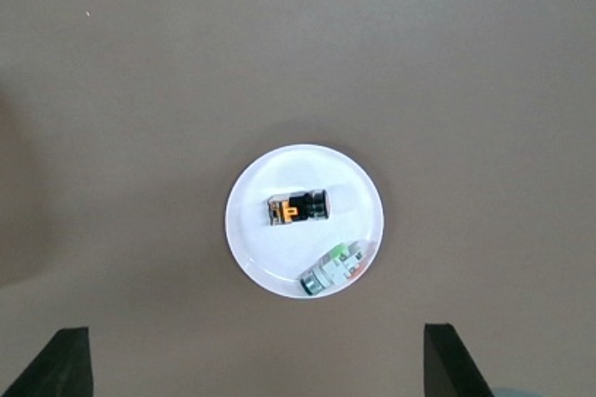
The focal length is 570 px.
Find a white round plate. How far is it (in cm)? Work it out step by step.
Location: (272, 253)
Endpoints: (249, 275), (359, 166)
Apparent span = sqrt((359 - 249)^2 + (275 - 166)^2) = 155 px
True span: about 18.5 cm
Depth = focal length * true span / apparent span = 570 * 18.5 / 155 = 68.0 cm
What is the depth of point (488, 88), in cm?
66.0
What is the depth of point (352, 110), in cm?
66.5
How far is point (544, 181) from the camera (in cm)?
67.1
